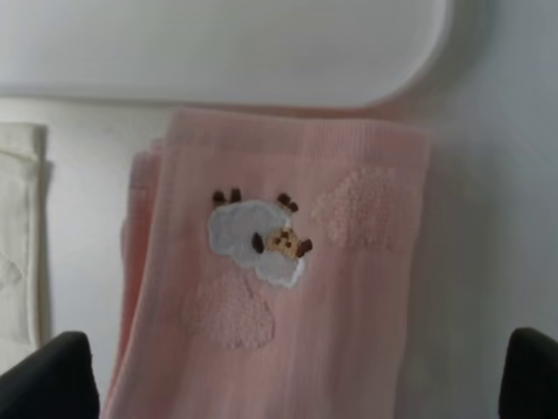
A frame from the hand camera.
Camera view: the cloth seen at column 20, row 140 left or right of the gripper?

left

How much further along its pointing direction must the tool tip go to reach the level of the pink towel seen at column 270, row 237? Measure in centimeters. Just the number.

6.5

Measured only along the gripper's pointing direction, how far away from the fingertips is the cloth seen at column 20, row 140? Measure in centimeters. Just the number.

18.1

